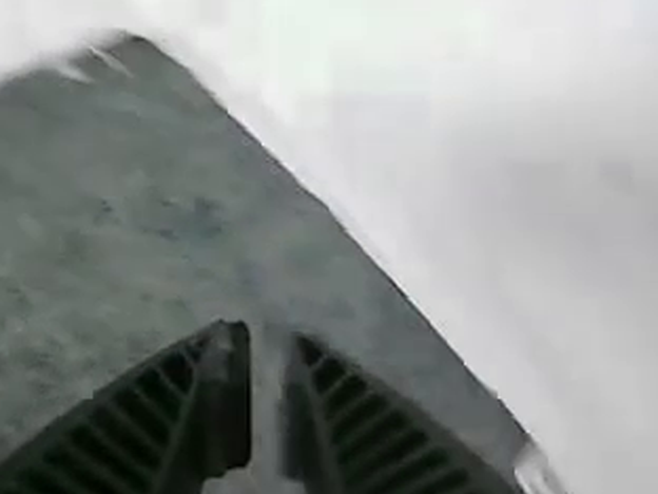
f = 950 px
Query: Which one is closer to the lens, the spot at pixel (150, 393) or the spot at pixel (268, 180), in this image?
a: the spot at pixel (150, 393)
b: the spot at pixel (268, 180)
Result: a
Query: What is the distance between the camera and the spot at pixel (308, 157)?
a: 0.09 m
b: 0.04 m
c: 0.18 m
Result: c
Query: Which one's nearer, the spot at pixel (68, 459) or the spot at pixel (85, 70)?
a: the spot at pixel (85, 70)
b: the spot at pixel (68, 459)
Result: b
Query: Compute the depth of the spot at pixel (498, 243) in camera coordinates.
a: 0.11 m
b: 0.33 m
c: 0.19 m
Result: c
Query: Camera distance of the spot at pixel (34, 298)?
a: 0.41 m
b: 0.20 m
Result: b
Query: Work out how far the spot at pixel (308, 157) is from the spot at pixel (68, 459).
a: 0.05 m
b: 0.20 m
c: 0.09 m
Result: c
